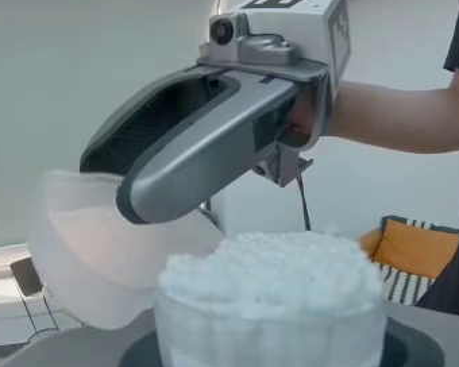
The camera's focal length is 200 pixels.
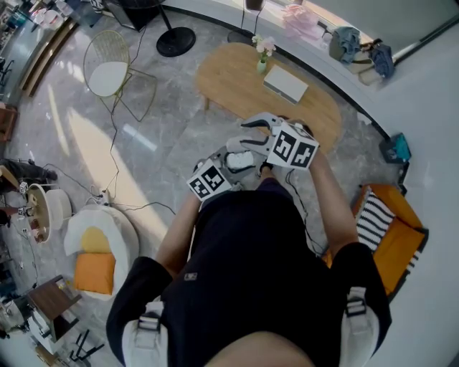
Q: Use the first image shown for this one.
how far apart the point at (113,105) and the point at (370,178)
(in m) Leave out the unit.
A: 1.94
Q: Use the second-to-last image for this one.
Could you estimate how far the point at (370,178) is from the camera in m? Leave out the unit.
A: 1.41
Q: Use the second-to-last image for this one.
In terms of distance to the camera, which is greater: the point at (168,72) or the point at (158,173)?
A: point at (168,72)
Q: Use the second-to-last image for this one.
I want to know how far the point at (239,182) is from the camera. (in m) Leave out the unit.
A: 1.44
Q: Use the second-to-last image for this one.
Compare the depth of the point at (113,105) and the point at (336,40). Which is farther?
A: point at (113,105)
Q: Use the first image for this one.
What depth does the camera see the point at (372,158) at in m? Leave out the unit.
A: 1.38
